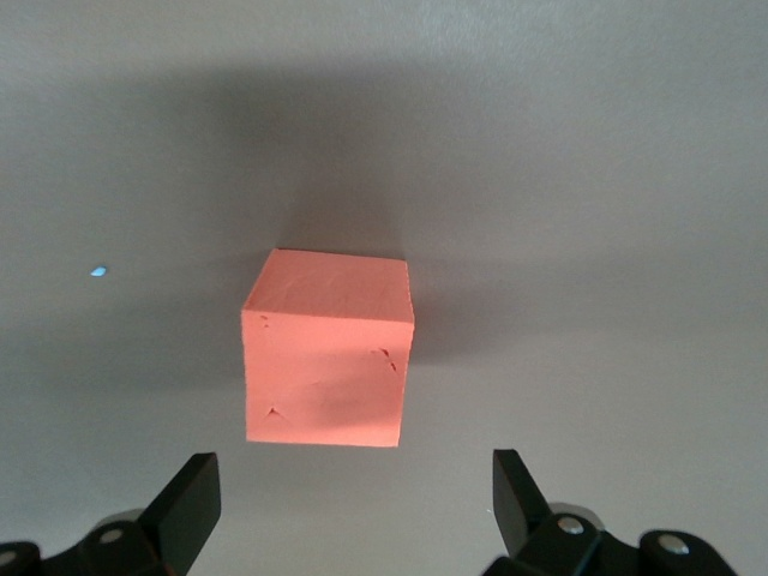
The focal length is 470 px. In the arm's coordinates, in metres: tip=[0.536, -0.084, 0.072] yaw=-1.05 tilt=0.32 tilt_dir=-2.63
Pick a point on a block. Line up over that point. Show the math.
Block: pixel (327, 348)
Spot straight below the gripper: (359, 403)
Offset right in the image ≈ -0.012 m
Offset up in the image ≈ 0.025 m
Image right, in the arm's axes = (cos(yaw), sin(yaw)) = (cos(-1.05), sin(-1.05)) = (0.498, -0.867)
Image up, in the arm's axes = (-sin(yaw), cos(yaw)) = (0.867, 0.498)
Move = offset right * image right + offset up * image up = -0.012 * (0.498, -0.867) + 0.025 * (0.867, 0.498) = (0.016, 0.023) m
New position = tip + move = (0.536, -0.084) + (0.016, 0.023) = (0.552, -0.061) m
Distance to move = sqrt(0.016^2 + 0.023^2) = 0.028 m
Already lined up (within 0.02 m)? 0.028 >= 0.02, so no
